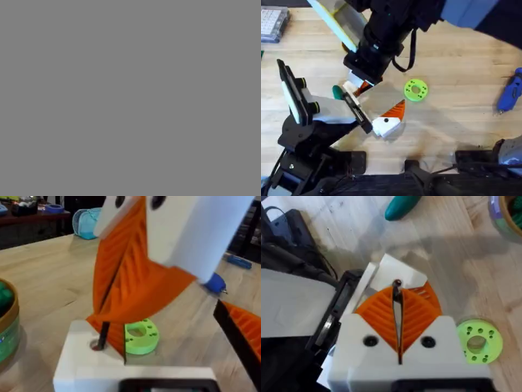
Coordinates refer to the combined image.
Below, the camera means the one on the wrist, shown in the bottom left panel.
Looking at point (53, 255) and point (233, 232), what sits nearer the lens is point (233, 232).
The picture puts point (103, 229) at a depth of 15.8 cm.
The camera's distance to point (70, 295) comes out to 45.0 cm.
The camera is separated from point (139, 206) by 13.5 cm.
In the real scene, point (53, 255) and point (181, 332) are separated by 43.4 cm, point to point.
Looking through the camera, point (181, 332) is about 41.3 cm away.
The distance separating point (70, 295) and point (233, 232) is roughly 39.7 cm.
